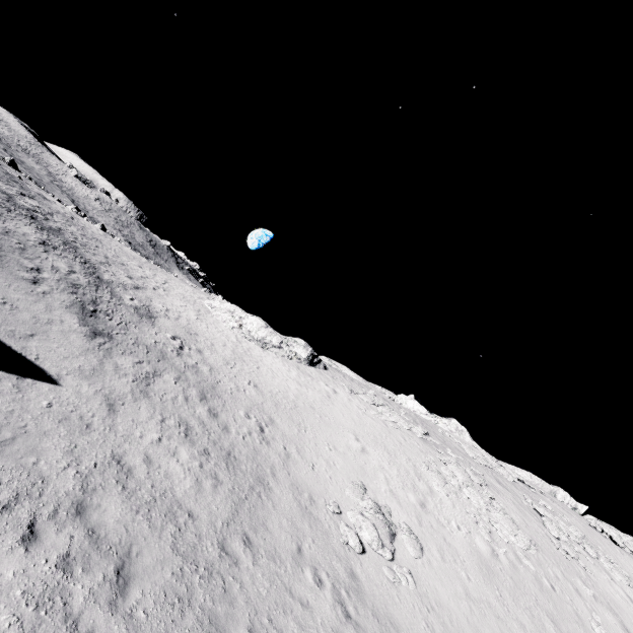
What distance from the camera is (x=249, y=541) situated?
1029cm

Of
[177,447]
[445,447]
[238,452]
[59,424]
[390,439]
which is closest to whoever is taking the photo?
[59,424]

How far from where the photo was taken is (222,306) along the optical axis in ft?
121

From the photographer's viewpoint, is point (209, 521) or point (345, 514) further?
point (345, 514)

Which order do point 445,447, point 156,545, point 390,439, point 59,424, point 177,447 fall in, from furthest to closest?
point 445,447 → point 390,439 → point 177,447 → point 59,424 → point 156,545

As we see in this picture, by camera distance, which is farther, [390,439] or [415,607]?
[390,439]

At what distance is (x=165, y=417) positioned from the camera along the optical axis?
1326 cm

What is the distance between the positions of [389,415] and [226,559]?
78.1 feet

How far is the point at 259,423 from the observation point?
18.1m

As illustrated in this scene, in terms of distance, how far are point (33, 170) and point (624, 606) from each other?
11896 cm

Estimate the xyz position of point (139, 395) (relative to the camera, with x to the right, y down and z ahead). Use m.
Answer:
(-7.27, 3.27, 13.31)

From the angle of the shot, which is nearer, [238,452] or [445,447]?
[238,452]

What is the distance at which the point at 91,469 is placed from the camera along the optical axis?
8787 mm

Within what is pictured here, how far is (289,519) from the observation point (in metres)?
12.5

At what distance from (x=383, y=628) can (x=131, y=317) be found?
19089 mm

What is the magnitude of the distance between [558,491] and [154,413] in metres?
52.2

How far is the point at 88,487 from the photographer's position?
325 inches

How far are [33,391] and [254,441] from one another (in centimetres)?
925

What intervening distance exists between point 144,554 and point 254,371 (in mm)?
17763

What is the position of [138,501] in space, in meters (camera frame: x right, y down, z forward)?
(-4.90, 5.12, 8.92)

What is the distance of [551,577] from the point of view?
19737 millimetres

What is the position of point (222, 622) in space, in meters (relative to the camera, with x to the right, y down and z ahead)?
(-2.15, 7.04, 7.44)

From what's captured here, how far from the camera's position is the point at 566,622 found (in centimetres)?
1675
